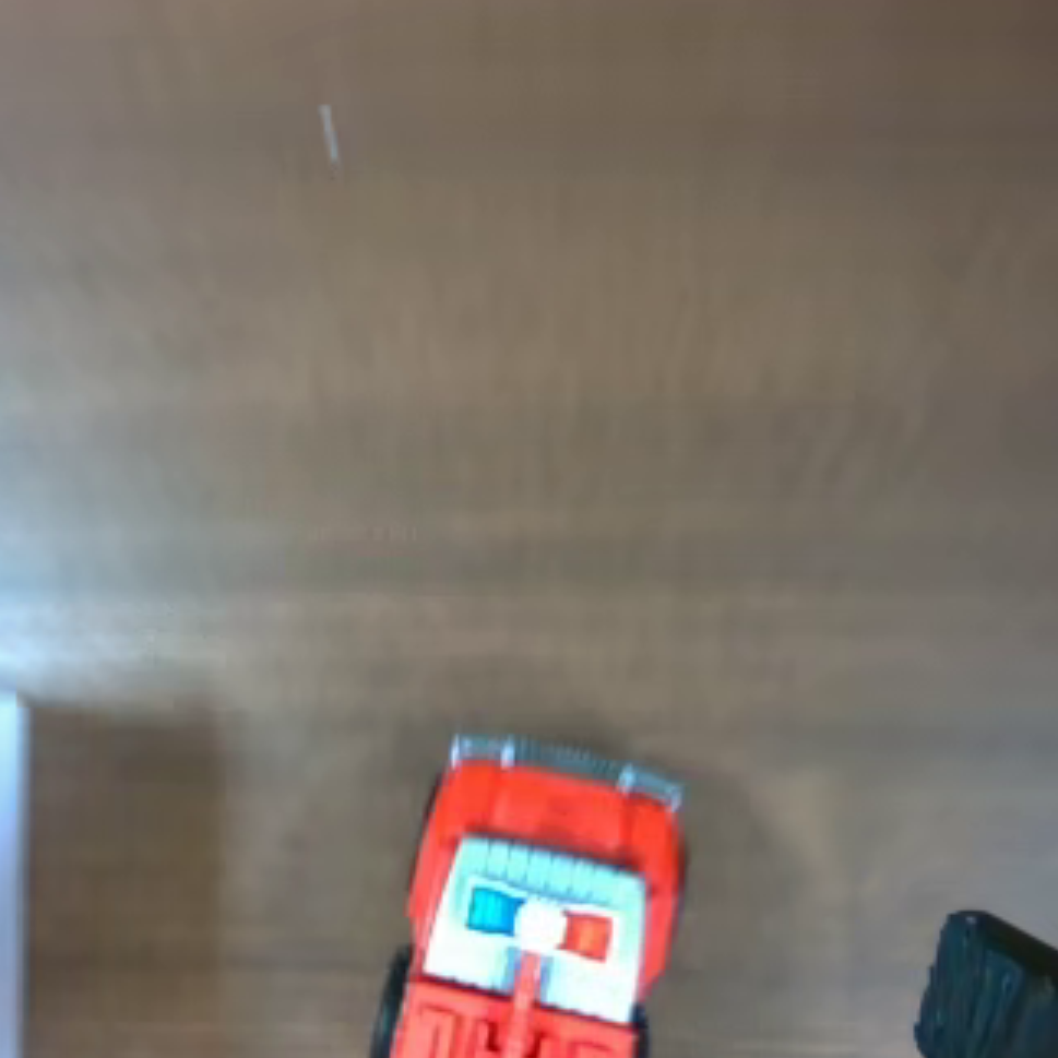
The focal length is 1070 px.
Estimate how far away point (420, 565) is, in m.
0.289
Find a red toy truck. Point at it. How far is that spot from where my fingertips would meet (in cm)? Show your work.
Where the fingertips would meet: at (423, 950), depth ≈ 9.5 cm
Red toy truck: at (548, 863), depth ≈ 21.3 cm
Ahead = object depth - fingertip depth = 21.3 - 9.5 = 11.8 cm
Right of the fingertips ≈ 2.5 cm
Down from the fingertips ≈ 2.6 cm
Distance = √(ahead² + right² + down²) = √(11.8² + 2.5² + 2.6²) = 12.3 cm
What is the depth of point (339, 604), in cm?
29.0
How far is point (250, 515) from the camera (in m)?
0.297
